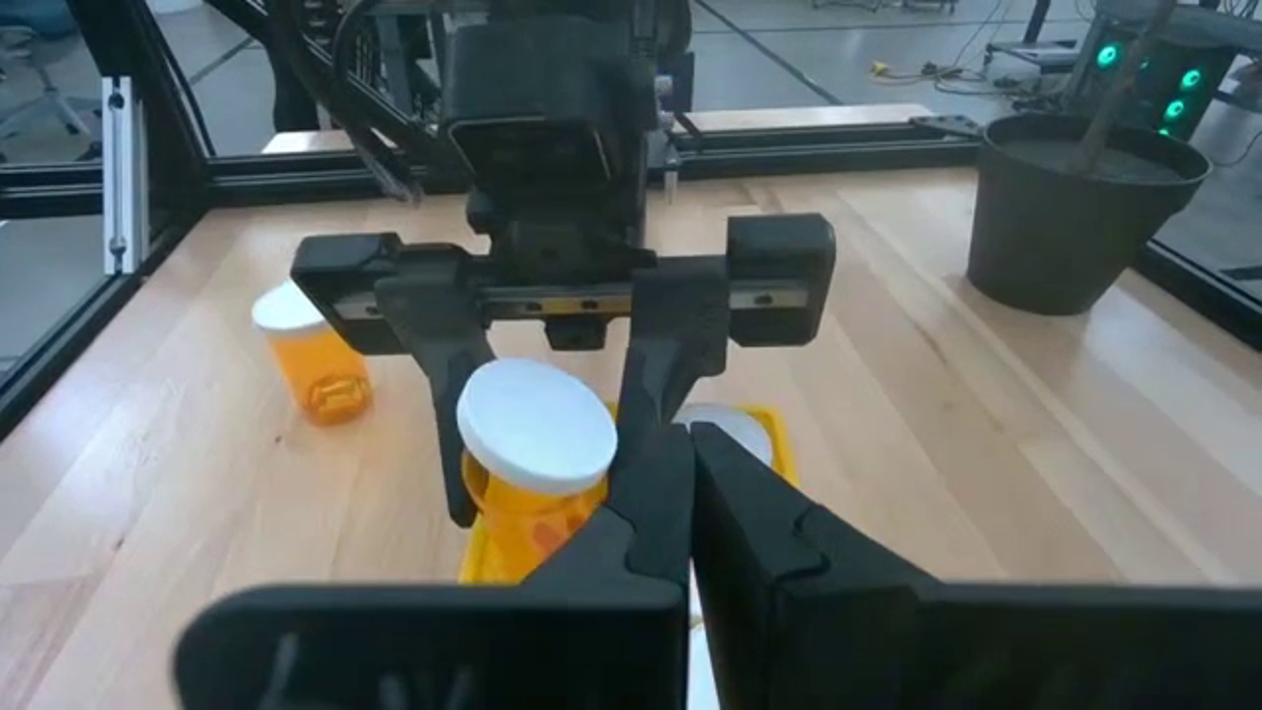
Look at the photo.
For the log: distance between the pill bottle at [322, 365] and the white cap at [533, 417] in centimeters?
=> approximately 18.5 centimeters
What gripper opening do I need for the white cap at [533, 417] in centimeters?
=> approximately 4.5 centimeters
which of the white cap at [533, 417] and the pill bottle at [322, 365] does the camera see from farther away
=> the pill bottle
